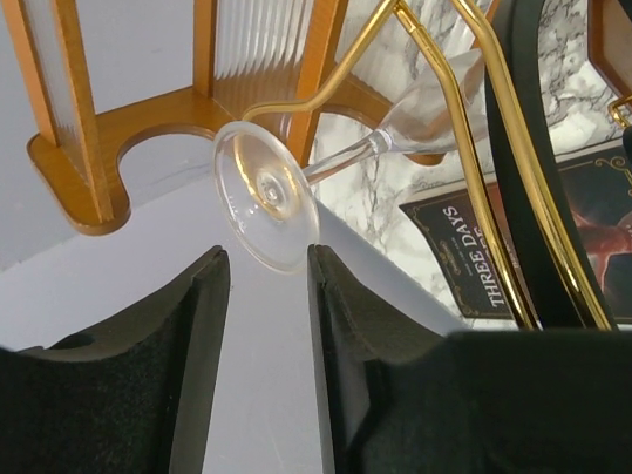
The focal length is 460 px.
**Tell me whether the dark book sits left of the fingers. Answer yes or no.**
no

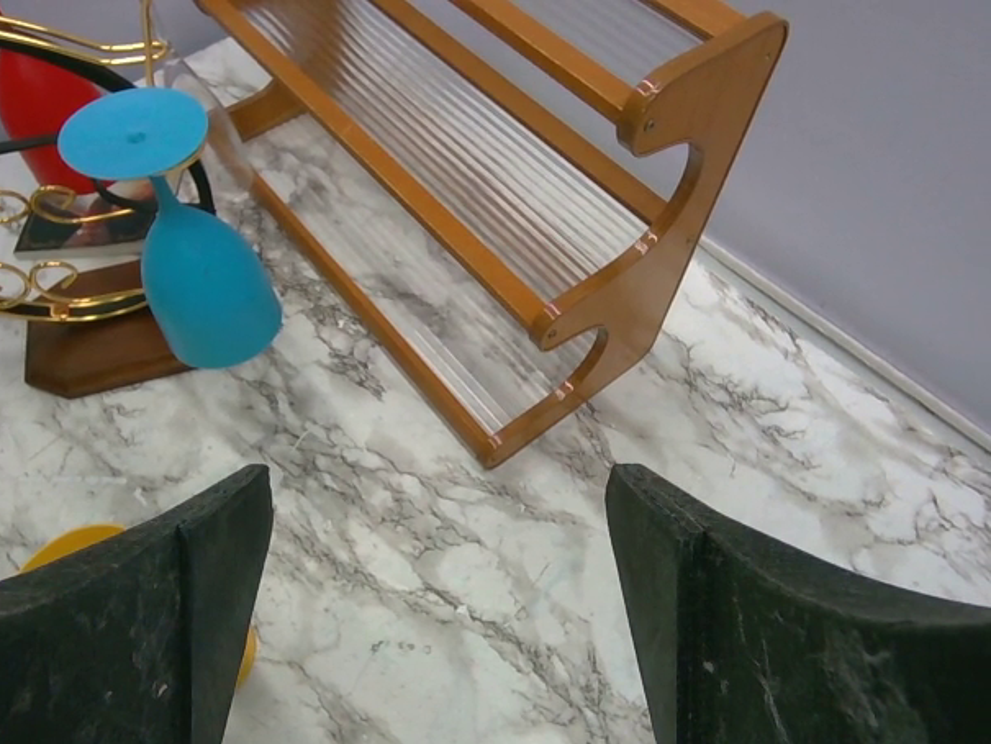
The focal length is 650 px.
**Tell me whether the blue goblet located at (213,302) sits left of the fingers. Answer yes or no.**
yes

